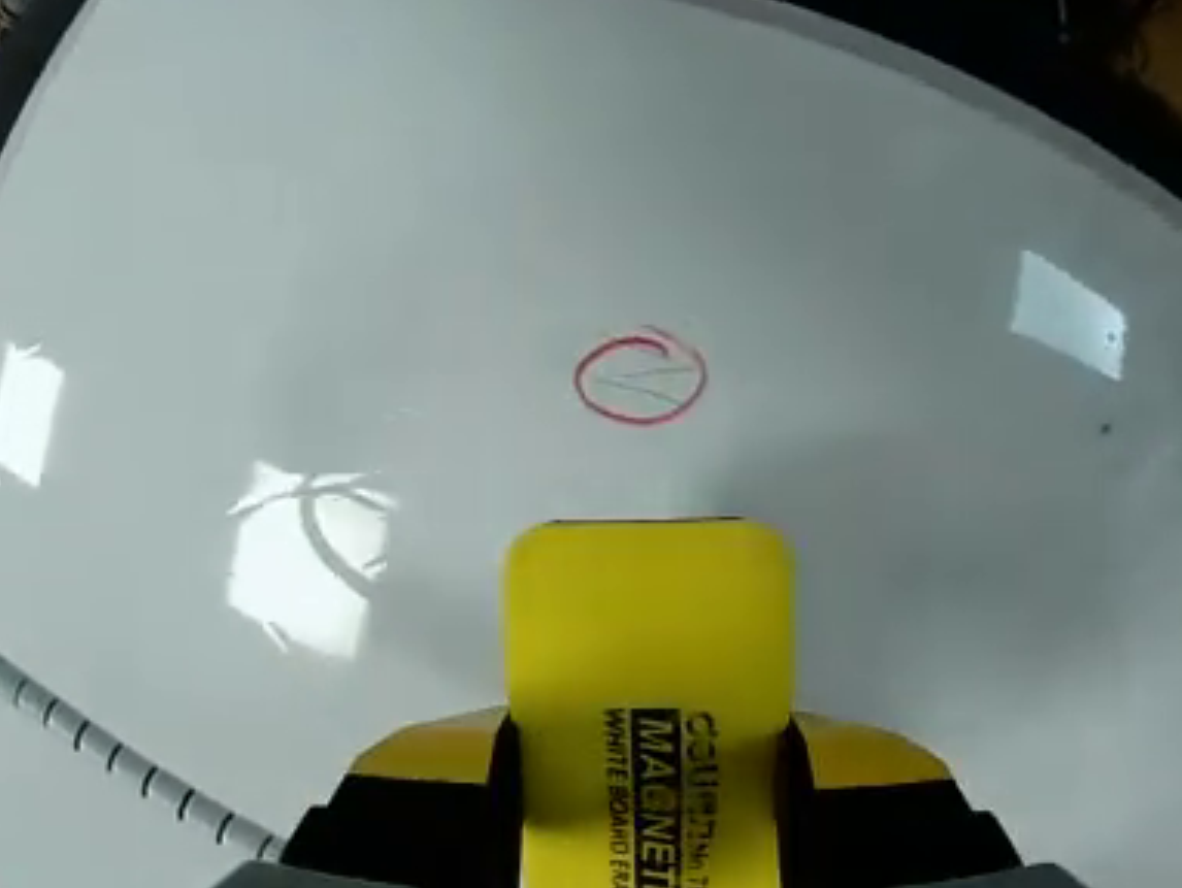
How wide do my fingers need to spread to hold the red circle? Roughly is fine. Say it as you would aloud.
four centimetres
Is the red circle farther from the camera than the yellow eraser, or is it the other way around?
the red circle
